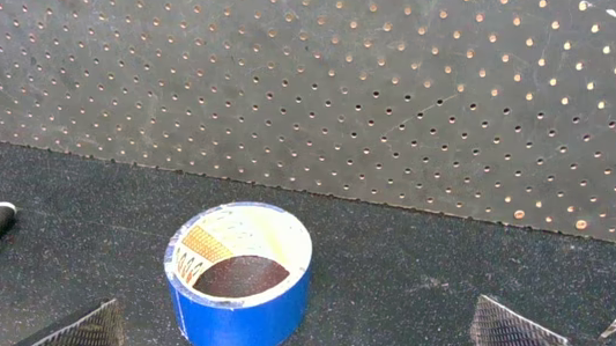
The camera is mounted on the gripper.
the tape roll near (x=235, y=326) offset left or right of the gripper - 3.7 cm to the left
end effector approach offset of the tape roll - 7.3 cm
